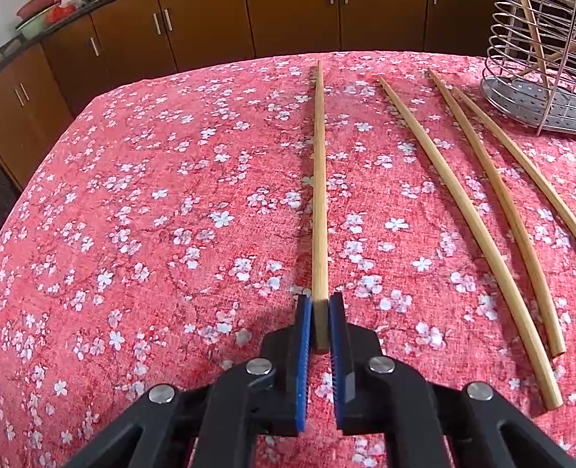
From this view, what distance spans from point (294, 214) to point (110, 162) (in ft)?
0.551

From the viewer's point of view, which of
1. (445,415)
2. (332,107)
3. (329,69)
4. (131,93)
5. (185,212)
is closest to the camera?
(445,415)

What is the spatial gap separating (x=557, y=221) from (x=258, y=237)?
0.172 metres

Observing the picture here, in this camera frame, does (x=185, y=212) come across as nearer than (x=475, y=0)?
Yes

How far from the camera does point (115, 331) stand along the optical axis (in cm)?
13.5

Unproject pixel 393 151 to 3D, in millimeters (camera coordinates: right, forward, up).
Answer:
(66, 187, 52)

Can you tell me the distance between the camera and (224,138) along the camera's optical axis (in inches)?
8.60

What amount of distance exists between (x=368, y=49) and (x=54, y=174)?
4.406ft

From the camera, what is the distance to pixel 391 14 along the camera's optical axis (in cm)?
103.5

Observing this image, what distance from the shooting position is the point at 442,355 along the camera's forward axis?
0.109m

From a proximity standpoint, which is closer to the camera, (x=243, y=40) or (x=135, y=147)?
(x=135, y=147)

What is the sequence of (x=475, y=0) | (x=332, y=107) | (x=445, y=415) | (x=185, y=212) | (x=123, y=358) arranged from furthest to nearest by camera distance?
(x=475, y=0), (x=332, y=107), (x=185, y=212), (x=123, y=358), (x=445, y=415)

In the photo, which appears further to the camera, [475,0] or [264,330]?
[475,0]

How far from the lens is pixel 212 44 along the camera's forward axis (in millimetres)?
1192

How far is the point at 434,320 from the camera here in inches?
4.67

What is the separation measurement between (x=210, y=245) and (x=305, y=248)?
0.050 m

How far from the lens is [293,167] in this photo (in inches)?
7.39

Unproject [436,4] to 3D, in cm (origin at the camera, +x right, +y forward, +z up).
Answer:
(59.6, 96.4, 97.0)

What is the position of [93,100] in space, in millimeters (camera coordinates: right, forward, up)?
(-260, 331, 169)

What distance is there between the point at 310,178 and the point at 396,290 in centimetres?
8.3

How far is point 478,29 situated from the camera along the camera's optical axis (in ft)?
3.316

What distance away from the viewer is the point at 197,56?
1.233 m

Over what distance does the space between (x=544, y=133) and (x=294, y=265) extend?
0.229m
